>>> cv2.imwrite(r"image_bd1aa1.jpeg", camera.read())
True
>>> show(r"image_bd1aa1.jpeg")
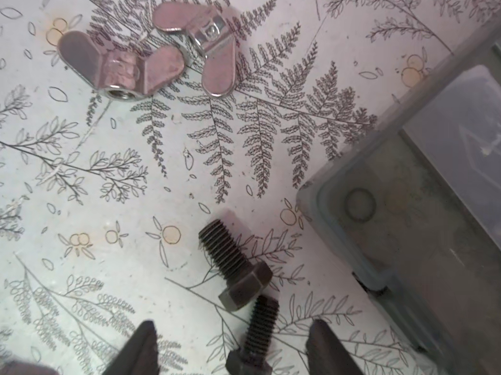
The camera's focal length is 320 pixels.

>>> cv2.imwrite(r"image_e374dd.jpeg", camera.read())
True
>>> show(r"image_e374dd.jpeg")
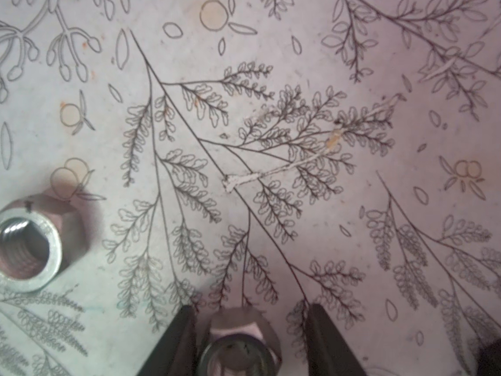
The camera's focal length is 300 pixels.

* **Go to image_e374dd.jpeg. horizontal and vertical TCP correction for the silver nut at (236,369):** left 0.4 cm, down 1.2 cm
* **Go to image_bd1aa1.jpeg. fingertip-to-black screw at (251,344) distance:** 5.1 cm
